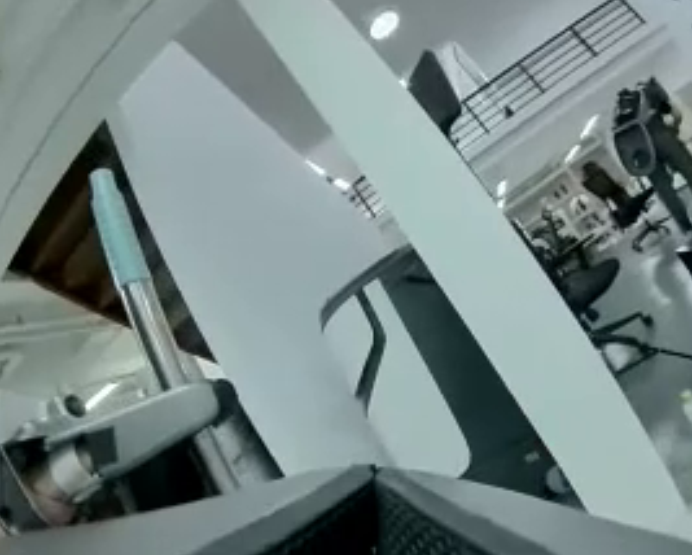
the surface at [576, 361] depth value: 0.76 m.
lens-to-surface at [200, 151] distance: 2.11 m.
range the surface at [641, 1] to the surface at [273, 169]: 7.11 m.
